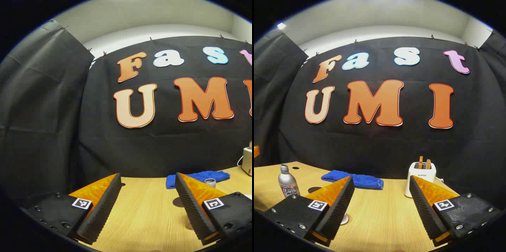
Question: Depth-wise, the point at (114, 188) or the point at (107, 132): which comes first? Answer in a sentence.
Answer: Comparing the point at (114, 188) with the point at (107, 132), the nearer to the camera is the point at (114, 188).

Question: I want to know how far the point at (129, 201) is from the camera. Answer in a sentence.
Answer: The camera is separated from the point at (129, 201) by 37 cm.

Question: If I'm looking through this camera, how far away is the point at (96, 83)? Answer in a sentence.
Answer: The camera is separated from the point at (96, 83) by 91 cm.

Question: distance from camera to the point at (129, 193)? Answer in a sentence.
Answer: The depth of the point at (129, 193) is 46 cm.

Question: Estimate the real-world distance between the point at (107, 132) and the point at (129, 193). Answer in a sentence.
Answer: distance from the point at (107, 132) to the point at (129, 193) is roughly 46 cm

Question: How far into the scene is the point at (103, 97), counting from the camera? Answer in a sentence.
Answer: The point at (103, 97) sits 84 cm from the camera.

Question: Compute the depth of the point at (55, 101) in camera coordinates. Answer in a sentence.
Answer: By my estimate, the point at (55, 101) is 67 cm from the camera.

